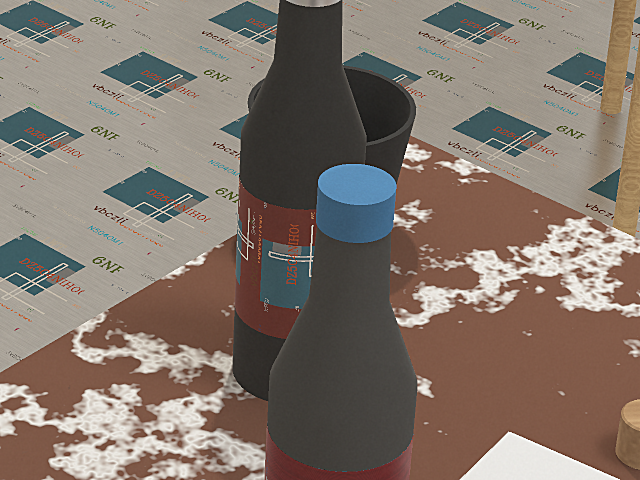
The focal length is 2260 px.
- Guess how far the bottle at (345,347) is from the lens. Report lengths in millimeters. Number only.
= 879
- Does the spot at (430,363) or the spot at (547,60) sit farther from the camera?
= spot at (547,60)
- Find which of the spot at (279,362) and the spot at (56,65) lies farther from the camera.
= spot at (56,65)
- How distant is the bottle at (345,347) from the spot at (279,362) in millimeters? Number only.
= 36
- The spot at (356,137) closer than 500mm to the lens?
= no
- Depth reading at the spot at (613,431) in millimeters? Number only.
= 1119
